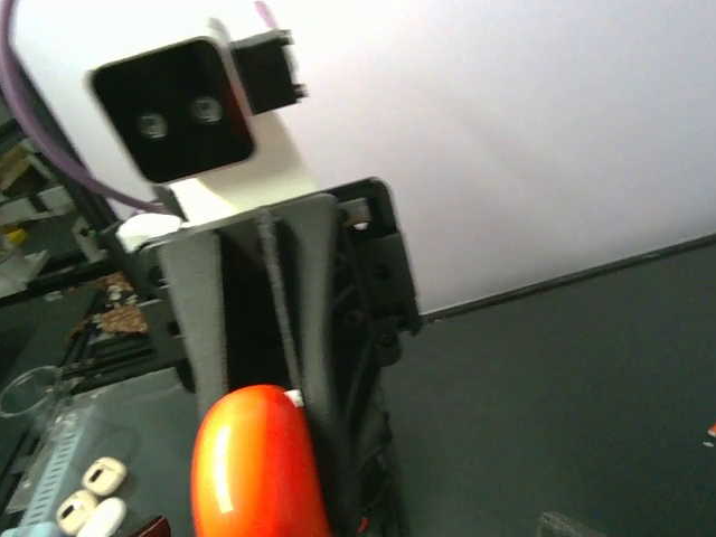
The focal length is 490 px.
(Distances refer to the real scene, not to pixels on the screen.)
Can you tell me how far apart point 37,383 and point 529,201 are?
79.9 centimetres

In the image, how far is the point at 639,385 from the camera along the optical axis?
0.555 meters

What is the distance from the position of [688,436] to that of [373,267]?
481mm

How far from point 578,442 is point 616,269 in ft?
0.986

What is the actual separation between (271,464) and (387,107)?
1.885 feet

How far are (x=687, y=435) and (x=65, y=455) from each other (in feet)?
2.599

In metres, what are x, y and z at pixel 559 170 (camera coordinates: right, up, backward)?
(0.284, 0.138, -0.691)

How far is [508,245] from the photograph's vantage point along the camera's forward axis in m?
0.752

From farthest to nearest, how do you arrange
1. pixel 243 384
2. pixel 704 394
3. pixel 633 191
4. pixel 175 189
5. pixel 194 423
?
pixel 633 191 → pixel 194 423 → pixel 704 394 → pixel 175 189 → pixel 243 384

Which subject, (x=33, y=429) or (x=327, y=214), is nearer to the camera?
(x=327, y=214)

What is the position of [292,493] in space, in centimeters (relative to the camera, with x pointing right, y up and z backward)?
(-1.3, -4.5, -9.6)

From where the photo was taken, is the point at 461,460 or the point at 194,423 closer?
the point at 461,460

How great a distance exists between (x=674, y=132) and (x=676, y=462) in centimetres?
44.3

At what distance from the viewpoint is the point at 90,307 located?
1008mm

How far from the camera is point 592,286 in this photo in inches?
27.45

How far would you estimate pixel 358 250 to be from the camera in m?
0.185

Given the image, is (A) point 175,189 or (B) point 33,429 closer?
(A) point 175,189

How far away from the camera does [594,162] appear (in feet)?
2.263

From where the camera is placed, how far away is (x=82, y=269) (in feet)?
3.665

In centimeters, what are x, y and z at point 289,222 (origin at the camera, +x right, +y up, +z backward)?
(-2.2, 1.5, -15.4)

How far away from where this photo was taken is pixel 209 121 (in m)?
0.149

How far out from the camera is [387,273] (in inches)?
7.55

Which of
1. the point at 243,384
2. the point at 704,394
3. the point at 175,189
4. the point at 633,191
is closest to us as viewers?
the point at 243,384
